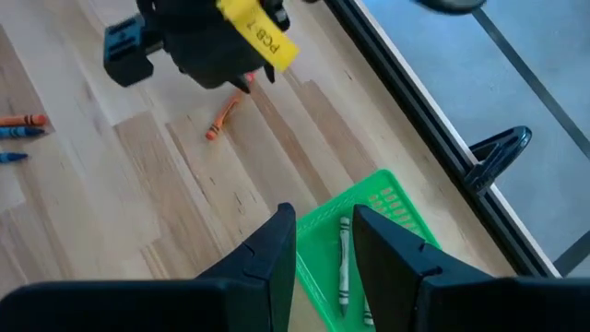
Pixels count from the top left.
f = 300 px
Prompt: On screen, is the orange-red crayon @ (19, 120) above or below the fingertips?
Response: above

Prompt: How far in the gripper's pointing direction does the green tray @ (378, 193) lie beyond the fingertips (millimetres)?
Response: roughly 155 millimetres

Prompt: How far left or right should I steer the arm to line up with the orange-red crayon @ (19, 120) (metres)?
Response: left: 0.268 metres

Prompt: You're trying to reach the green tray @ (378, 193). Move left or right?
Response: right

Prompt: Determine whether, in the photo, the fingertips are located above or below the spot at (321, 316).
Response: above

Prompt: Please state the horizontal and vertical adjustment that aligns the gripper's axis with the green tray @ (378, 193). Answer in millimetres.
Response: right: 61 millimetres; down: 65 millimetres

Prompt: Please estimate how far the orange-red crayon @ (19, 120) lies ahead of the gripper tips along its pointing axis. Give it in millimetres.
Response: roughly 172 millimetres

